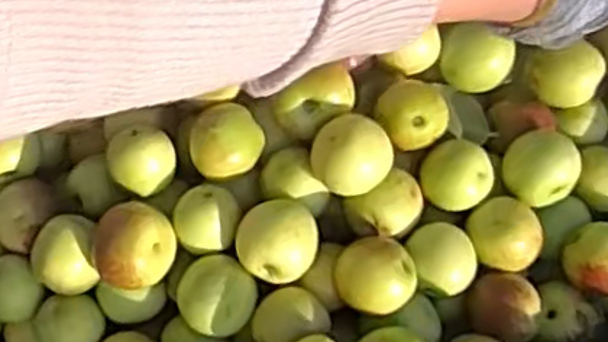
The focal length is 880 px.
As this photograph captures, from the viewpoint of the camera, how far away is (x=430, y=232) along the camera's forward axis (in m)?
0.395

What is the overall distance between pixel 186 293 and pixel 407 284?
9.4 centimetres

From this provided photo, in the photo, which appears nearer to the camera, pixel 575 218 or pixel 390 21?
pixel 390 21

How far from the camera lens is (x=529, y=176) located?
408 millimetres

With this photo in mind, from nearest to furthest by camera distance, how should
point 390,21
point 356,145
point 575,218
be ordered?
point 390,21 → point 356,145 → point 575,218

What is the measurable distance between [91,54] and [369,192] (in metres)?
0.171

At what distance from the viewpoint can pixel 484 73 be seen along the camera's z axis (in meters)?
0.425

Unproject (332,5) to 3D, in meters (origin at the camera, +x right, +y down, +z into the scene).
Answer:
(0.009, -0.053, 0.285)

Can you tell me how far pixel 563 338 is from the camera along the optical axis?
40.7 cm

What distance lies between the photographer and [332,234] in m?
0.410

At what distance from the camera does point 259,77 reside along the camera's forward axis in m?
0.312

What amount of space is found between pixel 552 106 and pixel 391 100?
0.085 metres

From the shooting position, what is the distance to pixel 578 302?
0.411m

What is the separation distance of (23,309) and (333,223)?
15.1 centimetres

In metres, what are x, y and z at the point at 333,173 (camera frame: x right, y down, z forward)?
(0.012, 0.001, 0.379)

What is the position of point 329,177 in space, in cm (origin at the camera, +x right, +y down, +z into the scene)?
(1.0, 0.3, 38.0)

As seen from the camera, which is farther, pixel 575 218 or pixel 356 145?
pixel 575 218

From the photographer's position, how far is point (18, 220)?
0.409m

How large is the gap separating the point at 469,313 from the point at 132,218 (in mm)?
155

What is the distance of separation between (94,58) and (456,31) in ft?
0.714

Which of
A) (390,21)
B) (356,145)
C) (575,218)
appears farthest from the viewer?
(575,218)

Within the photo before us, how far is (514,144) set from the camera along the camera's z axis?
41.7 centimetres
